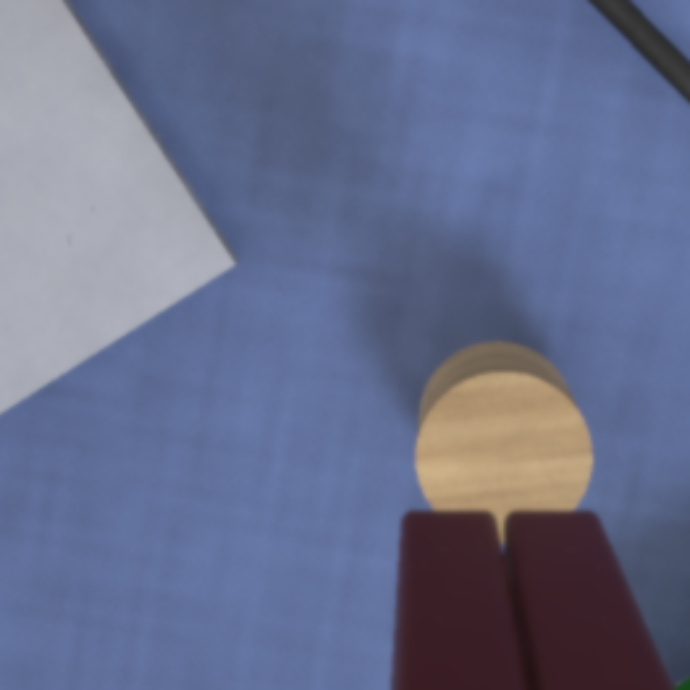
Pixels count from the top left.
**Identify whichever of the point at 14,646 and the point at 457,428 lies farther from the camera.**
point at 14,646

**At what distance from the camera does the cylinder at 502,434 appear in centimeters?**
16.4

**In this picture, how far from the camera is the point at 111,268 in centimeters?**
18.5

**What's the distance to the point at 213,523 from the camera position in centimeters?**
19.8

**Not the pixel distance, the real one: how far is the point at 255,659 from the cylinder at 502,434 in centimeters?**
7.3

**What's the distance from my viewpoint to the point at 583,310 in centimeters?**
18.2

